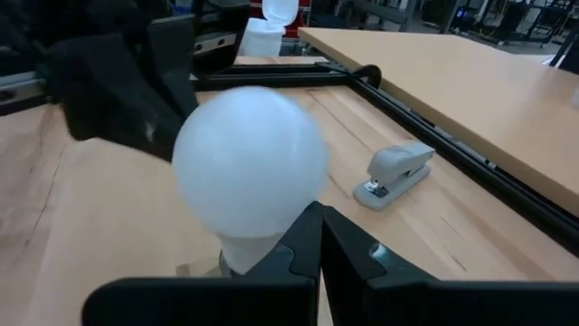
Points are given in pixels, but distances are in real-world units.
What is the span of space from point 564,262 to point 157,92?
14.65 inches

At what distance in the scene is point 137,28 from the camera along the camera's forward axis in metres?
0.162

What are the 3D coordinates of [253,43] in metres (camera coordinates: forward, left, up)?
(2.004, 0.247, 0.825)

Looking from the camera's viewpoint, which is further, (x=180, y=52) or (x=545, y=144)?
(x=545, y=144)

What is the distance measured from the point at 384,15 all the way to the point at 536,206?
326.5 centimetres

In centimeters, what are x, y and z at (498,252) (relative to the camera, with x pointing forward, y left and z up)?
(27.5, -19.7, -8.4)

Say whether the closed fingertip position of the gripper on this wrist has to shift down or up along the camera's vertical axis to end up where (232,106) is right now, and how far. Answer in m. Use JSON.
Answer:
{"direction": "up", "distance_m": 0.042}

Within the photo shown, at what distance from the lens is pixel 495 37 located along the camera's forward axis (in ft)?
16.511

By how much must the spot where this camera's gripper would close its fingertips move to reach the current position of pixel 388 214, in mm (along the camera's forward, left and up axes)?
(193, -91, -34)

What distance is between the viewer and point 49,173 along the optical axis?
0.279 meters

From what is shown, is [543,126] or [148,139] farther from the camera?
[543,126]

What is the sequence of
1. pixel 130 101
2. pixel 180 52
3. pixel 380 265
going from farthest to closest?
pixel 180 52, pixel 130 101, pixel 380 265

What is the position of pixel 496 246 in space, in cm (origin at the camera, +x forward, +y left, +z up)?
(28.0, -19.9, -8.0)

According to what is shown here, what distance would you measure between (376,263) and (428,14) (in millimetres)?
3968

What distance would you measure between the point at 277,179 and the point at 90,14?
13.0 cm

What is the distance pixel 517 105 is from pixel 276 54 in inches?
69.61

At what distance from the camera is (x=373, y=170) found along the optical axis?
0.291 metres

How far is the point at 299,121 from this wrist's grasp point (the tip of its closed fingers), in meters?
0.037

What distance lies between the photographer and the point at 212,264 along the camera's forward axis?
225 mm

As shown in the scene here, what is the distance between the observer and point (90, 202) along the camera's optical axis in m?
0.258

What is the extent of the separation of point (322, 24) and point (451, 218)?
3350 mm

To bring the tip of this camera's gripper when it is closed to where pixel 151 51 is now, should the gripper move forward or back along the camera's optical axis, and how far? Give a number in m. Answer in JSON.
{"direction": "forward", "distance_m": 0.048}

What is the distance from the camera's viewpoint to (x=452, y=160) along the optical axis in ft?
1.270

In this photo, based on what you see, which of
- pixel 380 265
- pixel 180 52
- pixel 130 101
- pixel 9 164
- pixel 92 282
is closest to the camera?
pixel 380 265

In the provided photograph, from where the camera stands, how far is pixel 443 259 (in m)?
0.261

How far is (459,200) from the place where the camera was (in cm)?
33.2

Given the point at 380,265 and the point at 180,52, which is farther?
the point at 180,52
